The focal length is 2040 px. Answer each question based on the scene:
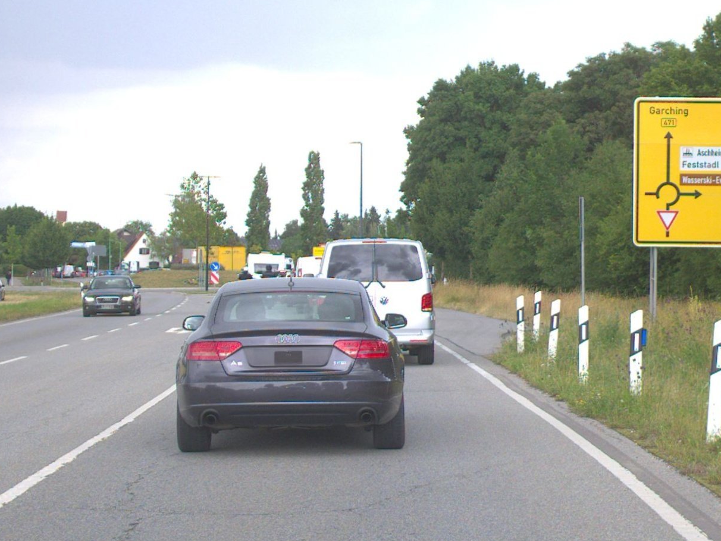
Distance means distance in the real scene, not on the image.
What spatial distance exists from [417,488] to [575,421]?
5.99 metres

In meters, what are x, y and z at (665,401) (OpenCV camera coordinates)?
(3.19, 1.36, 21.18)

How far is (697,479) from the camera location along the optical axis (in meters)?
14.1

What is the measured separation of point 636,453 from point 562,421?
3538 millimetres

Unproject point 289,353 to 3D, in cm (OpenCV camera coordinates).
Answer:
(-53, 62, 1534)

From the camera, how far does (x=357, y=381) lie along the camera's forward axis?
15.5 meters

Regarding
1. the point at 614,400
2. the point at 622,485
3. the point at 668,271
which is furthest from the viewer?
the point at 668,271

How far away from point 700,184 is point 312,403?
2598cm

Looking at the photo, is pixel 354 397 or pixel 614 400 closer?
pixel 354 397

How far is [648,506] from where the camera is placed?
12642mm

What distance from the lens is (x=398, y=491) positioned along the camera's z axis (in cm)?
1342

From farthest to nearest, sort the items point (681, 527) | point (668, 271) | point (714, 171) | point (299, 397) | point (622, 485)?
point (668, 271)
point (714, 171)
point (299, 397)
point (622, 485)
point (681, 527)

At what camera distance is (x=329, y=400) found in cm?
1538

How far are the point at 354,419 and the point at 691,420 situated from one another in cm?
481

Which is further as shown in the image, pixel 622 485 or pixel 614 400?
pixel 614 400

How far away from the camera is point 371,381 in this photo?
1548cm

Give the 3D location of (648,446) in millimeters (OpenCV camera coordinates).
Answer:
(2371, 1436, 16706)

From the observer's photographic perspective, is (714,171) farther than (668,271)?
No

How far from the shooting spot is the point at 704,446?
52.5ft

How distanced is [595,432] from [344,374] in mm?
3566

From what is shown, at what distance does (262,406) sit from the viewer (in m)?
15.4

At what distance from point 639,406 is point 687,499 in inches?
293

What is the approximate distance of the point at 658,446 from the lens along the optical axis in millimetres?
16781
